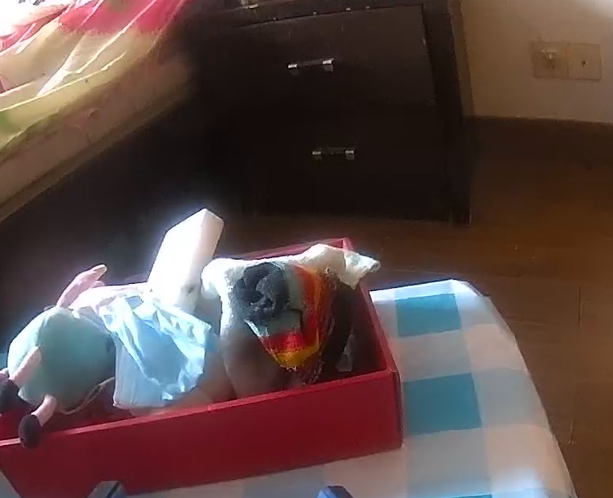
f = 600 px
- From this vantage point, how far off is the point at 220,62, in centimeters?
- It's about 118.6 centimeters away.
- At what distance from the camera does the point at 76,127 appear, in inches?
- The depth is 36.0 inches.
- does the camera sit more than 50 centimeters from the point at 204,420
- no
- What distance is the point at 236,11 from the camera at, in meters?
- Depth: 1.116 meters.
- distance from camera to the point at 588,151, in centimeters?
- I'd say 133.9 centimeters.
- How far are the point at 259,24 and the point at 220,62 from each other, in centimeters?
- Around 12.8 centimeters.
